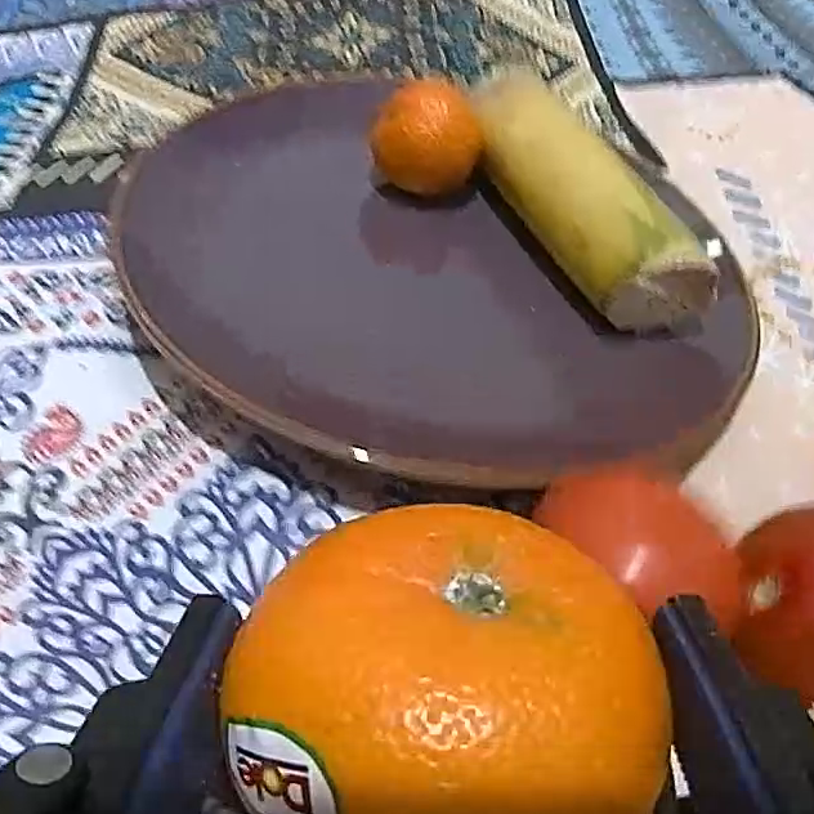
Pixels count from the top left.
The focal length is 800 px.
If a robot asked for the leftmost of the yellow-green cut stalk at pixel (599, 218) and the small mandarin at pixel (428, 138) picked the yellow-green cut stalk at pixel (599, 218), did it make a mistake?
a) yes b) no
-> a
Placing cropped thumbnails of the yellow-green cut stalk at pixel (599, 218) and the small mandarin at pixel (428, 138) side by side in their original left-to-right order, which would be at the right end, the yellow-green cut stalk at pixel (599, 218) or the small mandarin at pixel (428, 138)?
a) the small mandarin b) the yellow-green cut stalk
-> b
